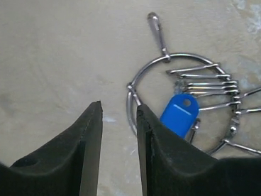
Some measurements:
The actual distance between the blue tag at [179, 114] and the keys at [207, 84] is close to 3.1 cm.
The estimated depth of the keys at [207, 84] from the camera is 21.0 cm.
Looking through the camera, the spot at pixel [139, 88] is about 22.1 cm away.
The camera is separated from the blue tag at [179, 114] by 20.4 cm.
